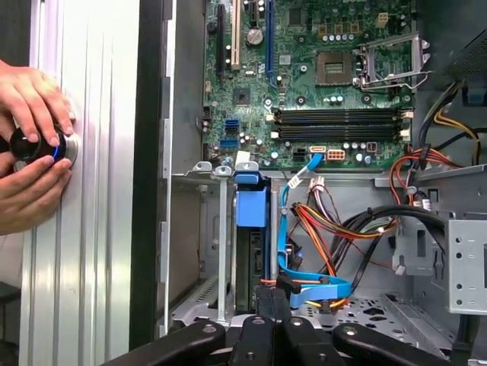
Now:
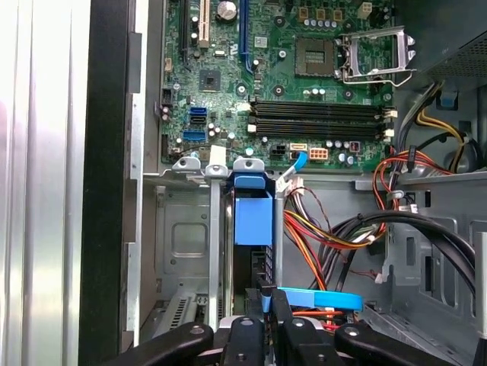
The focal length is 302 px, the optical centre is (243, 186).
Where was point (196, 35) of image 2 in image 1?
[229, 60]
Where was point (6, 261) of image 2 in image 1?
[95, 242]
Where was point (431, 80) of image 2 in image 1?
[451, 79]
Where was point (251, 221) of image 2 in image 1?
[249, 208]
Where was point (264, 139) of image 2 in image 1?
[287, 143]
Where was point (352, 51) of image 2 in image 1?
[369, 59]
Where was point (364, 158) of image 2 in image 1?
[383, 158]
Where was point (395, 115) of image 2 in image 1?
[411, 116]
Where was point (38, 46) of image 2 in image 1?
[115, 81]
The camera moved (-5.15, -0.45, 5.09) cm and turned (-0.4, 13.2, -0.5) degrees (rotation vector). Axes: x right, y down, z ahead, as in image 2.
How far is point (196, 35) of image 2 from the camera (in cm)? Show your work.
Match in image 1: (229, 60)
Lens distortion: small
With the camera's turn undone = (229, 60) rotated by (0.4, -13.2, 0.5) degrees = (158, 52)
Parallax in x = 158 − 196 = -38 px
Pixels from centre = 158 − 243 = -85 px
Depth = (focal length × move right − pixels from centre × move ahead) ÷ parallax = (302 × (-5.15) − (-85) × 5.09) ÷ (-38) = (-1555.3 − (-432.65)) ÷ (-38) = -1122.65 ÷ (-38) = 29.5 cm
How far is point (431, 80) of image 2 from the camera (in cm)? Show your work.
Match in image 1: (451, 79)
Lens distortion: small
With the camera's turn undone = (451, 79) rotated by (0.4, -13.2, 0.5) degrees = (362, 91)
Parallax in x = 362 − 431 = -69 px
Pixels from centre = 362 − 243 = 119 px
Depth = (focal length × move right − pixels from centre × move ahead) ÷ parallax = (302 × (-5.15) − 119 × 5.09) ÷ (-69) = (-1555.3 − 605.71) ÷ (-69) = -2161.01 ÷ (-69) = 31.3 cm
